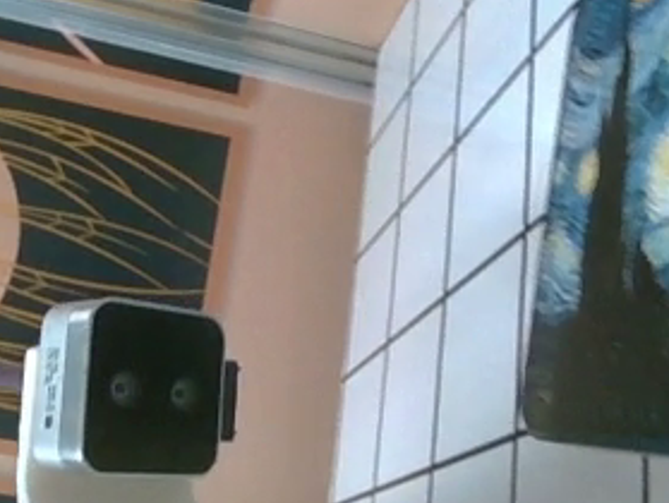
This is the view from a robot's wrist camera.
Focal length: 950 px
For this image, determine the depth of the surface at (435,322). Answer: About 55.6 cm.
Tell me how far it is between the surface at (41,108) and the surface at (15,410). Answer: About 27.1 cm.
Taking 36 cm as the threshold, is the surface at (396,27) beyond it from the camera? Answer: Yes.
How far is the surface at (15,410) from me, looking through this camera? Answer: About 73.5 cm.
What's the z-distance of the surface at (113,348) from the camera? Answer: About 22.4 cm.
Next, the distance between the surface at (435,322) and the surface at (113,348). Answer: About 35.1 cm.
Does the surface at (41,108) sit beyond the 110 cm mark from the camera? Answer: No.
